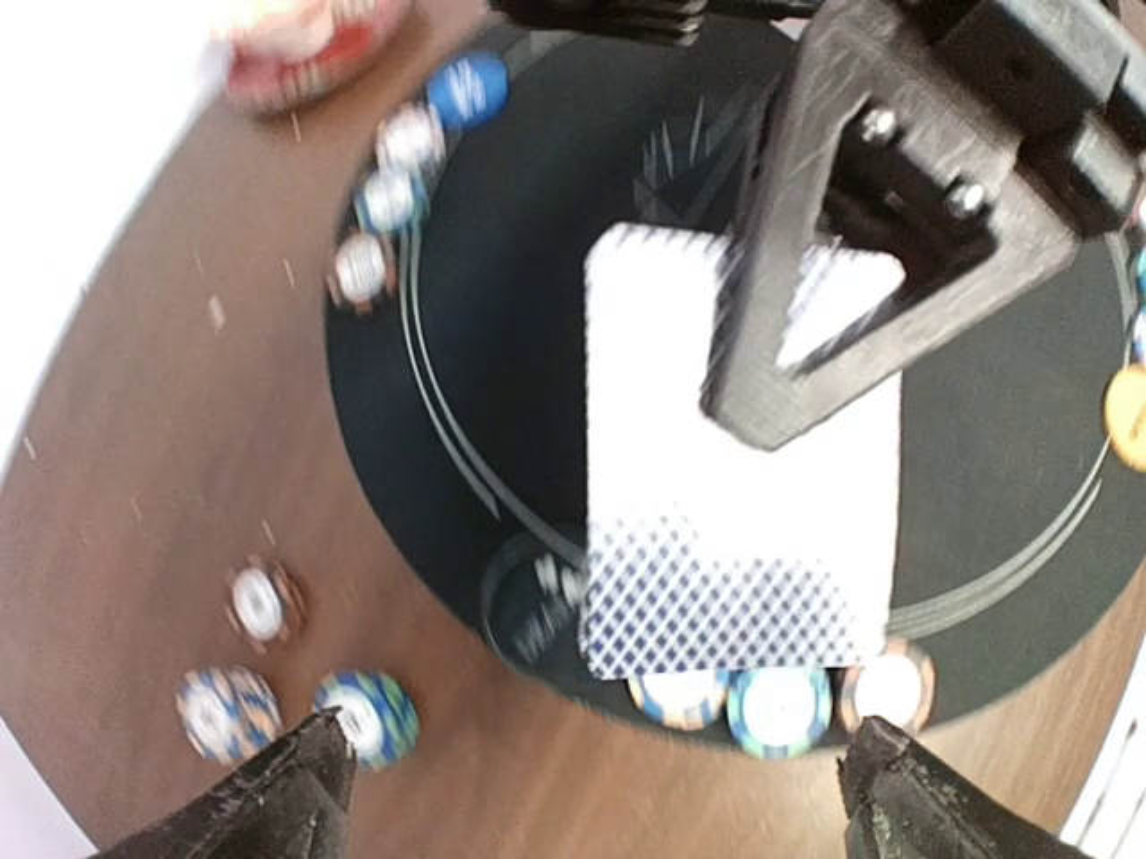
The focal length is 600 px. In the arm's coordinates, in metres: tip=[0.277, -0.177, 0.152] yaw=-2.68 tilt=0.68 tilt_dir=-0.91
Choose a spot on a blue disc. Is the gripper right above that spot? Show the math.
Blue disc: at (468, 90)
Where the gripper would land: (652, 664)
Error right in the image ≈ -0.098 m
Error up in the image ≈ 0.307 m
Image right, in the arm's axes = (cos(yaw), sin(yaw)) = (cos(-2.68), sin(-2.68)) = (-0.895, -0.445)
Image up, in the arm's axes = (-sin(yaw), cos(yaw)) = (0.445, -0.895)
Move = error right × image right + error up × image up = -0.098 × (-0.895, -0.445) + 0.307 × (0.445, -0.895) = (0.224, -0.231) m
Goal = tip + move = (0.277, -0.177) + (0.224, -0.231) = (0.501, -0.408) m
Distance to move = √(0.224² + (-0.231)²) = 0.322 m
Lined up (within 0.02 m)? 0.322 ≥ 0.02, so no
